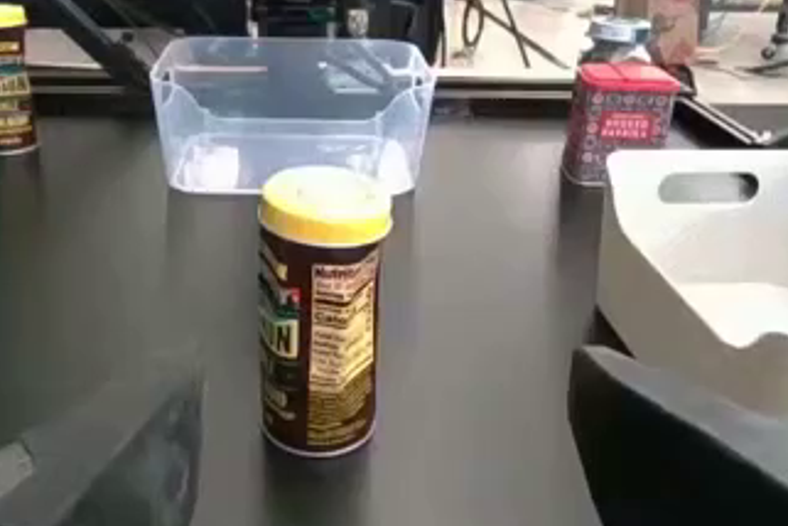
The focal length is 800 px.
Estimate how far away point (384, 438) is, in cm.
34.5
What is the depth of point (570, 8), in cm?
374.5
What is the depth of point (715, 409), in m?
0.083
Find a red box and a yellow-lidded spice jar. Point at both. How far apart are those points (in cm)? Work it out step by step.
Red box: pixel (619, 119), depth ≈ 58.4 cm
Yellow-lidded spice jar: pixel (325, 212), depth ≈ 28.7 cm
Offset across the image ≈ 23.2 cm
Depth offset = 58.4 - 28.7 = 29.7 cm
Straight-line distance = sqrt(offset across the image^2 + depth offset^2) = sqrt(23.2^2 + 29.7^2) = 37.7 cm
